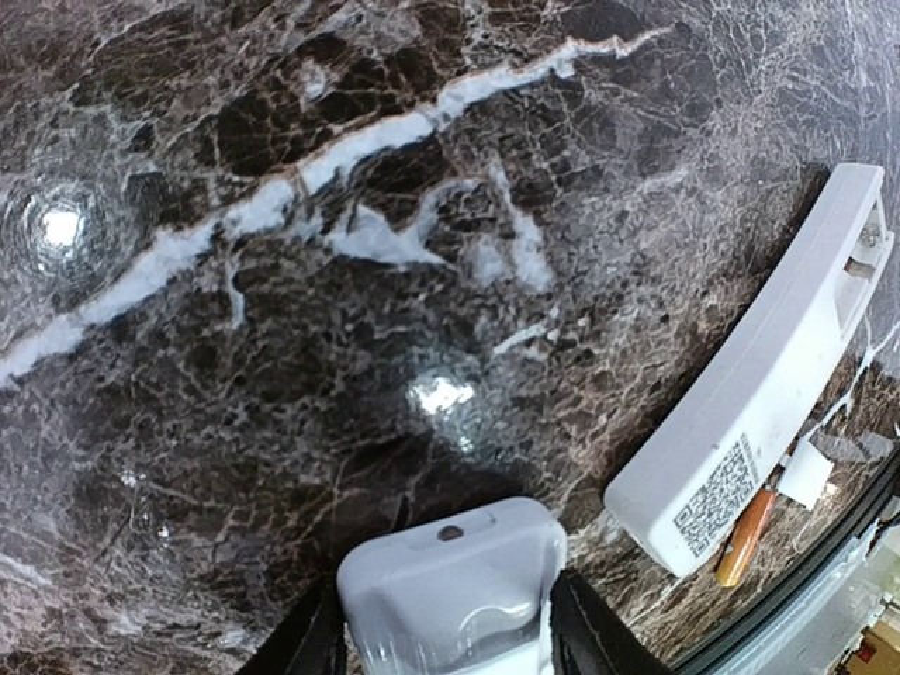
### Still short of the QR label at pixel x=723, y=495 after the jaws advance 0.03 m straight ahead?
no

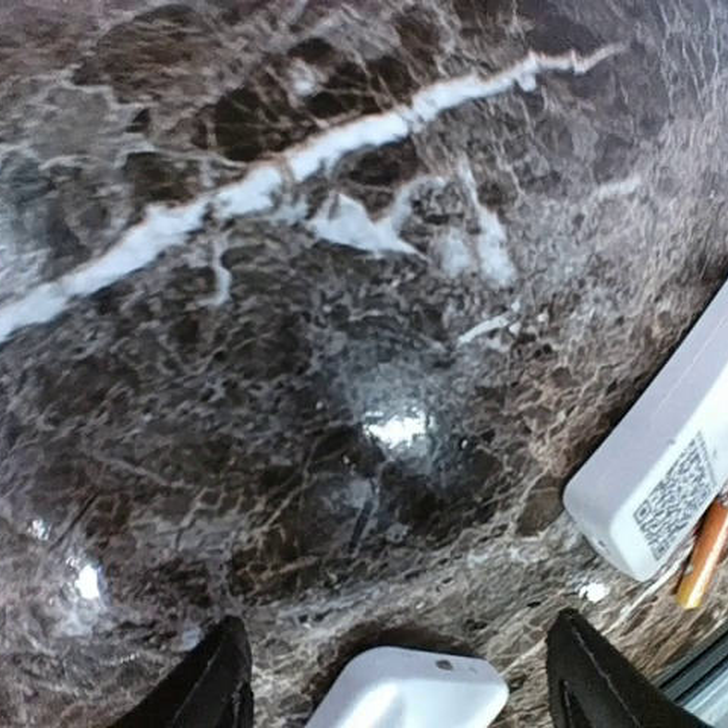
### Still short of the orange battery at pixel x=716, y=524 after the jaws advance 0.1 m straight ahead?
no

